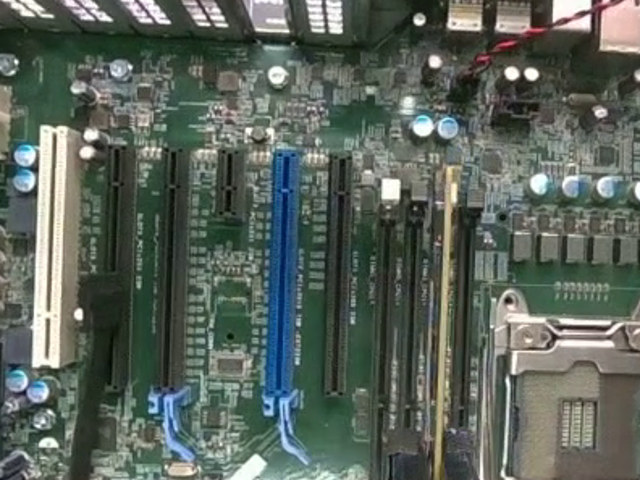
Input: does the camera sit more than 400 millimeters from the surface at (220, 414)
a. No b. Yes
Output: a.
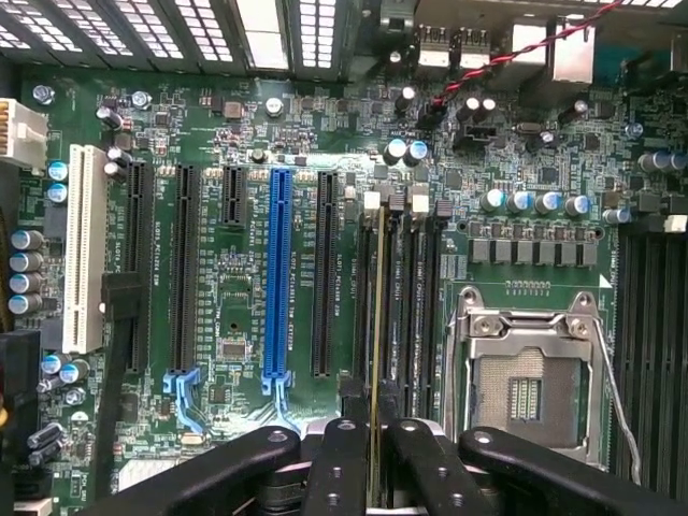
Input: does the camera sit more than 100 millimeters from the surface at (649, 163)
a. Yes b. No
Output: a.
